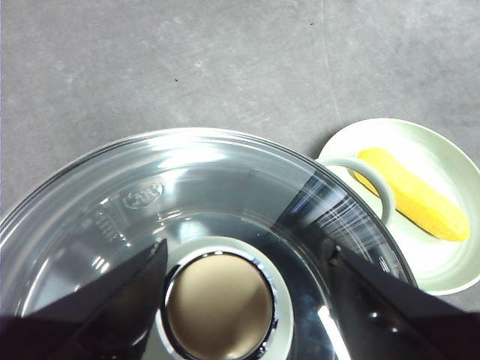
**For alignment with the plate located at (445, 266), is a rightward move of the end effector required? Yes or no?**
yes

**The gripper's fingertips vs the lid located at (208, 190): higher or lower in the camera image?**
lower

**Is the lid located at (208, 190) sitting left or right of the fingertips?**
left

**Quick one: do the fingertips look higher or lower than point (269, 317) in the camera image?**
higher

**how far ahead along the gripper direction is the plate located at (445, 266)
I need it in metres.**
0.194 m

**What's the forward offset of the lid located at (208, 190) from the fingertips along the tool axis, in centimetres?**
10.3 cm

